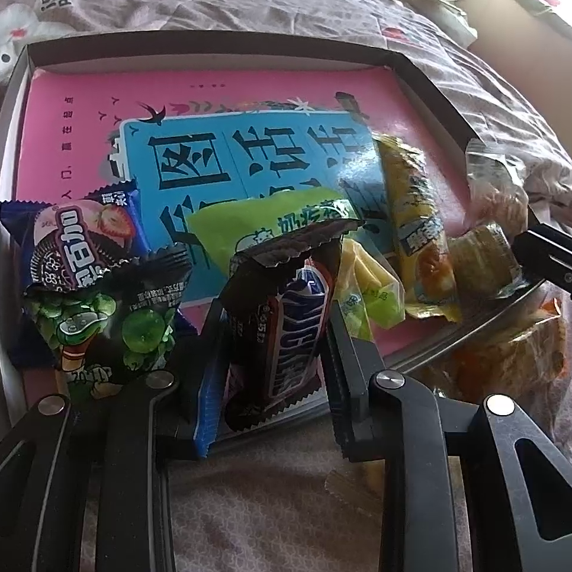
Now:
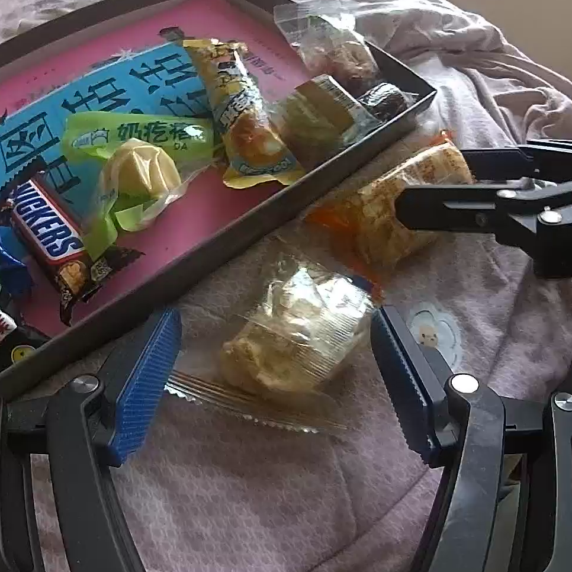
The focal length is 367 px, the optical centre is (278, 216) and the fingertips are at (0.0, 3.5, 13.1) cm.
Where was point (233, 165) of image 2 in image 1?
[414, 291]
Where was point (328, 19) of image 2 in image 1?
[509, 168]
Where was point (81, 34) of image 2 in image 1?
[255, 58]
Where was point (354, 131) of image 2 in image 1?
[508, 289]
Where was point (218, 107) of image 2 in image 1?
[407, 225]
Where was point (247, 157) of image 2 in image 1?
[427, 288]
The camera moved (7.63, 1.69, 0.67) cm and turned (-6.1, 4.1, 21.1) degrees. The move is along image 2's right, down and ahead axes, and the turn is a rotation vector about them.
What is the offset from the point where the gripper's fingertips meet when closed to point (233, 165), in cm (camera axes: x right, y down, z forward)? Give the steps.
Same point in image 1: (414, 291)
Lens distortion: small
With the camera's turn undone = (414, 291) rotated by (6.1, -4.1, -21.1) degrees = (394, 203)
Parallax in x = 394 - 233 = 161 px
Pixels from centre = 394 - 278 = 116 px
Depth = (focal length * move right - pixels from centre * move ahead) / parallax = (367 * 7.63 - 116 * 0.67) / 161 = (2800.21 - 77.72) / 161 = 2722.49 / 161 = 16.9 cm
Right of the camera = (x - centre x) * depth / focal length = (233 - 278) * 16.9 / 367 = -2.1 cm
Down from the camera = (y - centre y) * depth / focal length = (165 - 216) * 16.9 / 367 = -2.3 cm
Offset = (right, down, depth) - fingertips = (-2.1, -2.3, 16.9) - (0.0, 3.5, 13.1) = (-2.1, -5.8, 3.8) cm
Between the fingers? no
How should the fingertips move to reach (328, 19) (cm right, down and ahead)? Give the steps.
Same point in image 1: (509, 168)
Lens distortion: too large to triangulate
Depth ~ 20.0 cm
Right of the camera ~ 3.1 cm
Down from the camera ~ -12.1 cm
Offset = (right, down, depth) - fingertips = (3.1, -12.1, 20.0) - (0.0, 3.5, 13.1) = (3.1, -15.6, 6.9) cm
Between the fingers? no
